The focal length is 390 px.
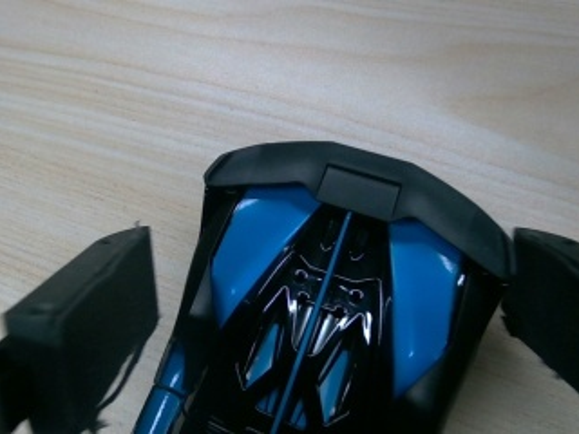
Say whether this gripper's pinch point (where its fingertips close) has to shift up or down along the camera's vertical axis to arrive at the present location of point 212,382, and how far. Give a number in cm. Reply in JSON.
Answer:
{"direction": "down", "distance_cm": 2.7}

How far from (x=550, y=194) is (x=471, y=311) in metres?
0.062

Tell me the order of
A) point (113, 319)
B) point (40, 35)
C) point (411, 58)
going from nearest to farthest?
point (113, 319) → point (411, 58) → point (40, 35)

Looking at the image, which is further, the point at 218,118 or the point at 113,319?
the point at 218,118

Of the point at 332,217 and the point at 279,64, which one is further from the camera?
the point at 279,64

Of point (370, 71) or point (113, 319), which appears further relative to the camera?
point (370, 71)

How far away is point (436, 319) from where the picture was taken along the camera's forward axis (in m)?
0.072

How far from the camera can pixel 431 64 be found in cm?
12.9

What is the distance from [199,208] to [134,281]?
52mm

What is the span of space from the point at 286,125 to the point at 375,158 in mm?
51

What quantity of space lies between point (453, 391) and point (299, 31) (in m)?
0.123

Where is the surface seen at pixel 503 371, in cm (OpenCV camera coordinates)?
(5.7, 4.1, 10.3)

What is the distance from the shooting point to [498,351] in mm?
104

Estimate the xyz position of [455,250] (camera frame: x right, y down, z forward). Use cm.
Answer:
(3.1, 0.6, 7.4)

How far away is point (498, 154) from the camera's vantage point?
0.118 meters

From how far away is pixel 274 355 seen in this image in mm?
76

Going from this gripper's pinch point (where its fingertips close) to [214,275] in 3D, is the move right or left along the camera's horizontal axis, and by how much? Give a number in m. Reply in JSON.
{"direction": "left", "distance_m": 0.025}

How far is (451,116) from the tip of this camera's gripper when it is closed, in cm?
5.7

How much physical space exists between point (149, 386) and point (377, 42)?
13.2 cm

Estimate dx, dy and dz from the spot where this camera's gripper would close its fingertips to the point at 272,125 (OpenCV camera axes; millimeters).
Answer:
(-15, -37, 20)

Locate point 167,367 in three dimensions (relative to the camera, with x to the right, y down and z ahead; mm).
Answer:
(-27, 34, 88)

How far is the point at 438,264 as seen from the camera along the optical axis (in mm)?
74

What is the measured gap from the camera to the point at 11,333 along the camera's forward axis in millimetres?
56

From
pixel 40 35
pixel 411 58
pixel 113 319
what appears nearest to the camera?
pixel 113 319

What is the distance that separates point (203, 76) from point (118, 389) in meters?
0.106

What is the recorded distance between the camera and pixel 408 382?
7.2 centimetres

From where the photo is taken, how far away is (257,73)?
138 mm
